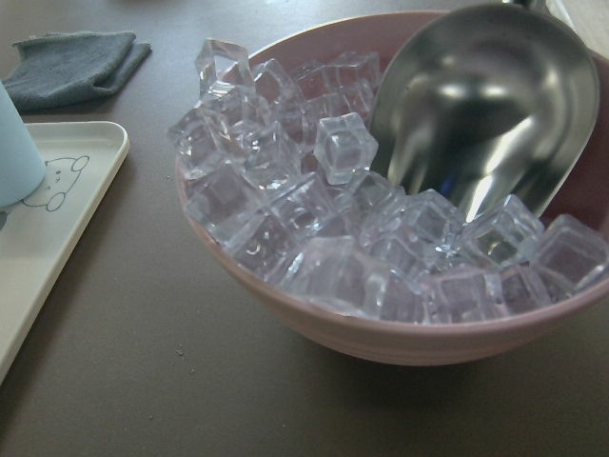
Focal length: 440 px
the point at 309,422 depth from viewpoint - 208mm
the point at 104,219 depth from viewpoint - 311mm
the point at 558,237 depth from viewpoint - 161mm
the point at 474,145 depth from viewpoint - 213mm
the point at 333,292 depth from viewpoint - 144mm
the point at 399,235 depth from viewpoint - 180mm
